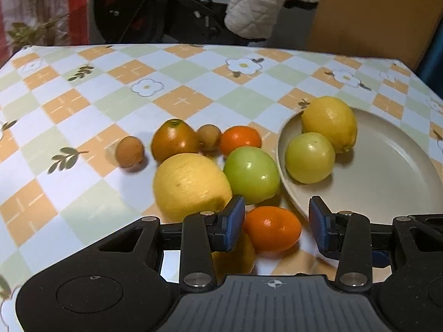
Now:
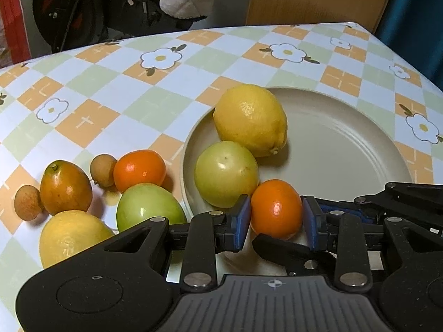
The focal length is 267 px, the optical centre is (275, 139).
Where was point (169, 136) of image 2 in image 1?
[258, 124]
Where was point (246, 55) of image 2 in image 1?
[314, 75]
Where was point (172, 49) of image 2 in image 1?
[253, 60]
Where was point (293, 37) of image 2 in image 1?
[350, 66]
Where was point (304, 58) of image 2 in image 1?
[359, 84]
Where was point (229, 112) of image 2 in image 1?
[317, 113]
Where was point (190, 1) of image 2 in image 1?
[254, 23]
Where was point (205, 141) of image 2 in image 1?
[292, 133]
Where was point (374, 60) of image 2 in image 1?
[414, 93]
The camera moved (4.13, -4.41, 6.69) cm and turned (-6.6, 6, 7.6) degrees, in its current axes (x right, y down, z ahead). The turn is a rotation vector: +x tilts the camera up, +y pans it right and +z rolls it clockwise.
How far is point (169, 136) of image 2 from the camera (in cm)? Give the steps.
In image 1: (258, 124)
Lens distortion: too large to triangulate
Depth by eye: about 22.9 cm
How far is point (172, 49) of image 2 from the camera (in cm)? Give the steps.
In image 1: (253, 60)
Lens distortion: too large to triangulate
Depth by eye: about 32.9 cm
